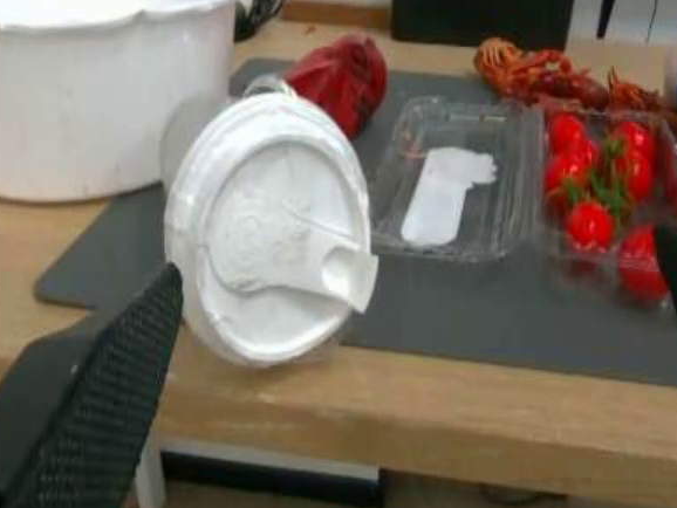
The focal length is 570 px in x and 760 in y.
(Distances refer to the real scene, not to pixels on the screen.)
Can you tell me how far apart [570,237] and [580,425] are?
88mm

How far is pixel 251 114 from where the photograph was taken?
0.746 feet

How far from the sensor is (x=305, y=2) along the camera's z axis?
0.79m

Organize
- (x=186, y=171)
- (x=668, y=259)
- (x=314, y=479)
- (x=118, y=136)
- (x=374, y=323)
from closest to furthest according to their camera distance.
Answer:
(x=668, y=259) < (x=186, y=171) < (x=374, y=323) < (x=118, y=136) < (x=314, y=479)

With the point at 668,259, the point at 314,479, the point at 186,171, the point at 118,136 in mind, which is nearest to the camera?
the point at 668,259

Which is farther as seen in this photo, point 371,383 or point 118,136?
point 118,136

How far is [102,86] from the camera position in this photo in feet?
1.11

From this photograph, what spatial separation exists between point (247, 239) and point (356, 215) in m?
0.05

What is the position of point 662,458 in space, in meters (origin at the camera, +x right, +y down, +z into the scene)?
(0.127, 0.060, 0.220)

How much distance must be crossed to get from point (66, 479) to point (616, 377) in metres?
0.24

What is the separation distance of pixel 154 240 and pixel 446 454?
198 millimetres

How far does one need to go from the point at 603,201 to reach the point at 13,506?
1.146 feet

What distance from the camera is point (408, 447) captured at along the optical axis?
24.0cm

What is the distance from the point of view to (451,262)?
0.32 metres

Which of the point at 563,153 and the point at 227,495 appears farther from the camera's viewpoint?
the point at 227,495

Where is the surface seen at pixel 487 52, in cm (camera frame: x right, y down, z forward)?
(16.0, -16.2, 59.4)

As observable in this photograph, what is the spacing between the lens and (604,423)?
0.23 metres

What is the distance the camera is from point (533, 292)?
30.3cm

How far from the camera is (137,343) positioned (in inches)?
4.03

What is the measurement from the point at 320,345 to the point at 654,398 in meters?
0.15

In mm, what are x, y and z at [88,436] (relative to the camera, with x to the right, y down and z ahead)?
(-37, 20, 86)

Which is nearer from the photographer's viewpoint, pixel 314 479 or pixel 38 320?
pixel 38 320

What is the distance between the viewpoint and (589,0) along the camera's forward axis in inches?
100.19
